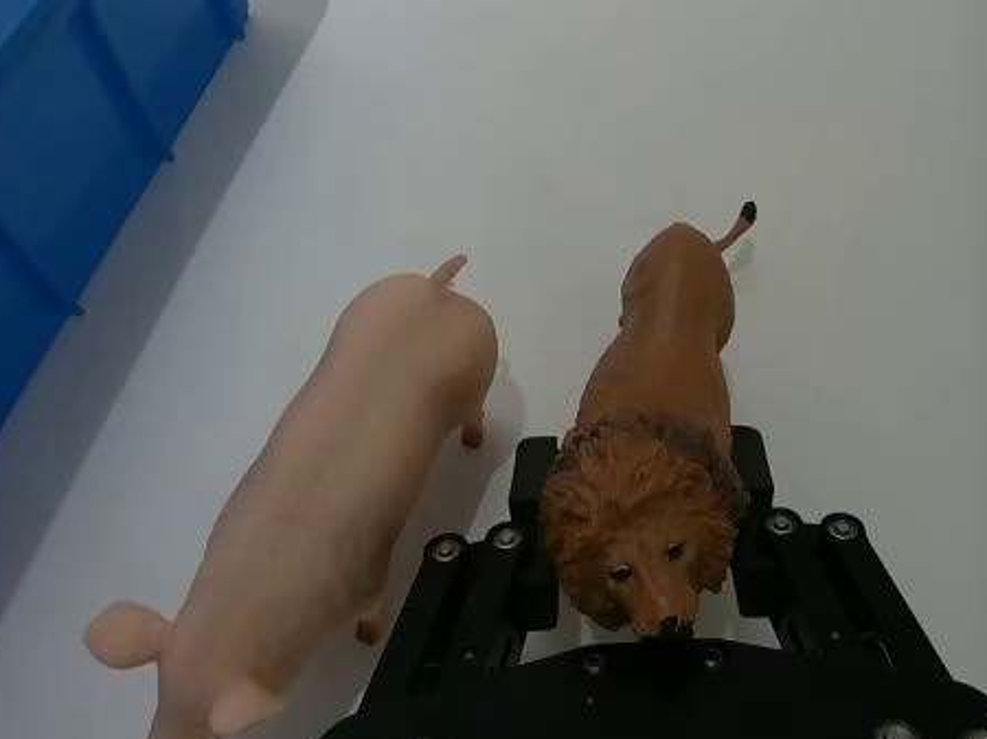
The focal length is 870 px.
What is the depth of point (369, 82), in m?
0.254
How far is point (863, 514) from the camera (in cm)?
20.0
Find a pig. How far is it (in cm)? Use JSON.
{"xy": [343, 487], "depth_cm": 14.4}
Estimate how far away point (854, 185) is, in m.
0.255
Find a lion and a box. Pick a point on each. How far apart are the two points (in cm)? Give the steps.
Lion: at (656, 380), depth ~ 15.4 cm
Box: at (134, 25), depth ~ 20.0 cm
Difference across the image ~ 14.1 cm
Depth difference = 20.0 - 15.4 = 4.6 cm
Total distance = sqrt(difference across the image**2 + depth difference**2) = sqrt(14.1**2 + 4.6**2) = 14.8 cm
